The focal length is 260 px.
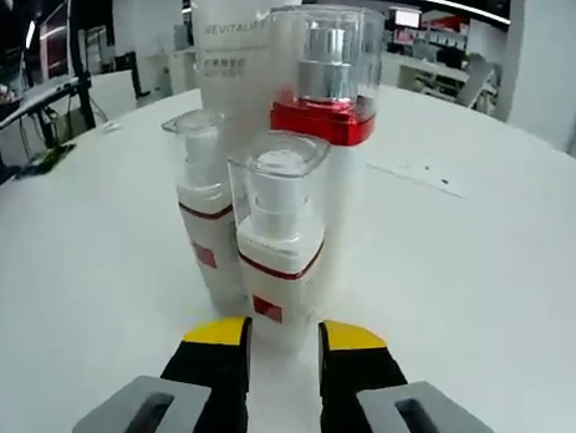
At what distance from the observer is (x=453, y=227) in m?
0.238

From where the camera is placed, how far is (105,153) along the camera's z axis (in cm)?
37.5

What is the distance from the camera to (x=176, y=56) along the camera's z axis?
2.795 m

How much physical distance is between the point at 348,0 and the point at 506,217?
20.435ft

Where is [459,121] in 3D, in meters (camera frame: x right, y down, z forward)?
(0.442, -0.235, 0.539)

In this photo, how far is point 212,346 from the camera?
3.25 inches

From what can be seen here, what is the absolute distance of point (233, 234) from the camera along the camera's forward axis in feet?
0.426

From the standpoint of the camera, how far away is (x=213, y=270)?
141 mm

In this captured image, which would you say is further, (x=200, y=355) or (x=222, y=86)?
(x=222, y=86)

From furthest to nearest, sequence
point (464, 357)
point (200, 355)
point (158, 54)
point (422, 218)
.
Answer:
point (158, 54) → point (422, 218) → point (464, 357) → point (200, 355)

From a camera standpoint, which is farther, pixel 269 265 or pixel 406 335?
pixel 406 335

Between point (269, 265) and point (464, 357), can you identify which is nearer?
point (269, 265)

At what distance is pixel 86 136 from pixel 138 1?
441.6 cm

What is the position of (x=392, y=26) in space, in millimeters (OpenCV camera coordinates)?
(1936, -3387, 3582)

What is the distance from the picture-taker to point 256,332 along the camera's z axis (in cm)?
15.9

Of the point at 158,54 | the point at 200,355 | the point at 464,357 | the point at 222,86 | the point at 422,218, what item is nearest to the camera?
the point at 200,355

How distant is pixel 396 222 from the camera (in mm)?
246

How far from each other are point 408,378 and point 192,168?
0.171 metres

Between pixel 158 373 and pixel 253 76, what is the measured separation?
176 millimetres

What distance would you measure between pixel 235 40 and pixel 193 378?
0.421 feet

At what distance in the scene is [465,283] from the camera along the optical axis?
18.3cm

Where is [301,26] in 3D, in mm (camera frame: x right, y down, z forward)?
(5, -63, 72)

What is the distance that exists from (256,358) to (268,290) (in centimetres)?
7.6
